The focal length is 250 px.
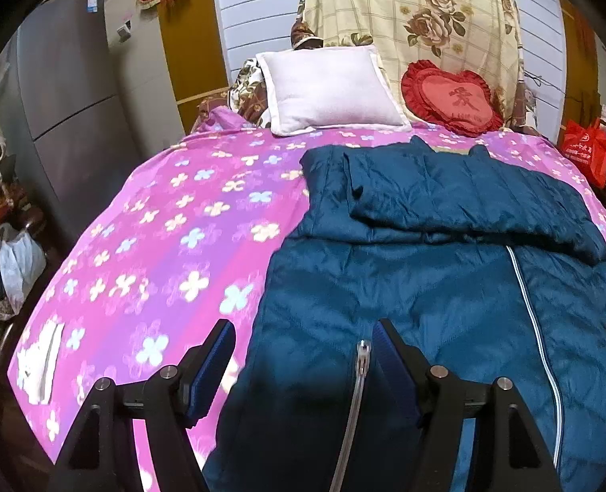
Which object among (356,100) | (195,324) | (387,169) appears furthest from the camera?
(356,100)

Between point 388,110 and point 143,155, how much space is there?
149.5 centimetres

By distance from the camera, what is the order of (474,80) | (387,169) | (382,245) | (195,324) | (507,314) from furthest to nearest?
(474,80)
(387,169)
(382,245)
(195,324)
(507,314)

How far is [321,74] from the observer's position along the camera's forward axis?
23.85 inches

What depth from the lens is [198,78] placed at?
0.94 m

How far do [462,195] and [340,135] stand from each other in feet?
1.39

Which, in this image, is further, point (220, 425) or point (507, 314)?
point (507, 314)

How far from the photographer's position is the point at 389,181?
0.26 metres

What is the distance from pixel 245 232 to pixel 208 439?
0.811 ft

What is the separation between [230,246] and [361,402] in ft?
0.77

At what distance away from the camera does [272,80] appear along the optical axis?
64.5cm

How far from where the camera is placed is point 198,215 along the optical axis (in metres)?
0.36

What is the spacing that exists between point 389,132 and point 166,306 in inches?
25.24

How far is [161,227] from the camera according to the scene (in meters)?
0.36

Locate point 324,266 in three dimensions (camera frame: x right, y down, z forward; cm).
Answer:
(2.0, 1.9, 22.6)

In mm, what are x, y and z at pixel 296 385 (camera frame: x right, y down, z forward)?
(-4, 97, 151)

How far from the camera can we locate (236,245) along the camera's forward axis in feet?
0.98

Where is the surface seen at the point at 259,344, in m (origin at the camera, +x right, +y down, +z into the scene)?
(-0.034, 0.076, 0.177)

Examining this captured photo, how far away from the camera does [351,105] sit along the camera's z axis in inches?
23.88

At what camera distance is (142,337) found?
20.7 centimetres

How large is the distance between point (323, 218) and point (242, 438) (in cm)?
21.2

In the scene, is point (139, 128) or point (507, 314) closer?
point (507, 314)
